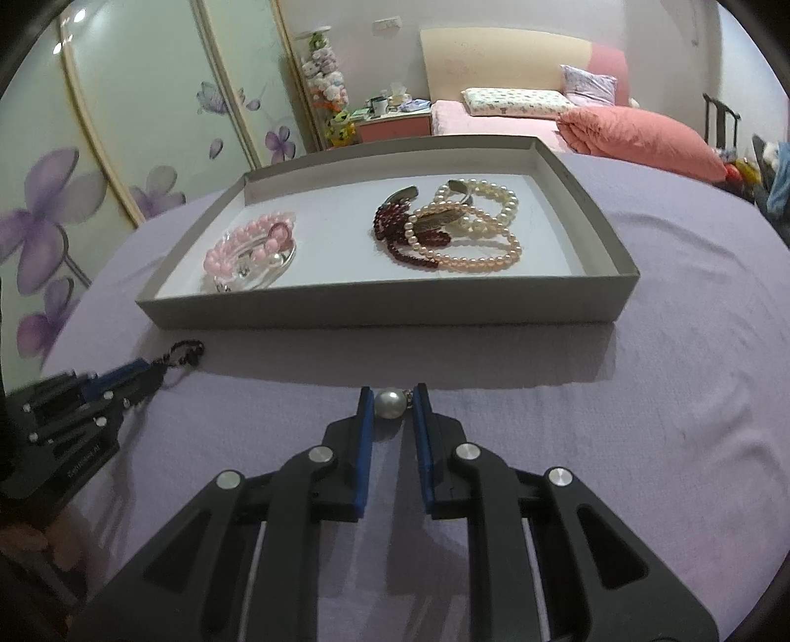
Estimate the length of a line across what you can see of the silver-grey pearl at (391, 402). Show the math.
True size ≈ 1.3 cm
Endpoints: (391, 388), (391, 419)
Apparent size = 419 - 388 = 31 px
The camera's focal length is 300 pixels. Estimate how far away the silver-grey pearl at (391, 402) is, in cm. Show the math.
Distance from the camera = focal length * true size / apparent size = 300 * 1.3 / 31 = 12.6 cm
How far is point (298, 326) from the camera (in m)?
0.163
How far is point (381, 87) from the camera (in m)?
1.595
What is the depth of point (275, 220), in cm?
23.7
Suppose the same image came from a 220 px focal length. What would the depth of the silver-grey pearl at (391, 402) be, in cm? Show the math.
Distance from the camera = focal length * true size / apparent size = 220 * 1.3 / 31 = 9.2 cm
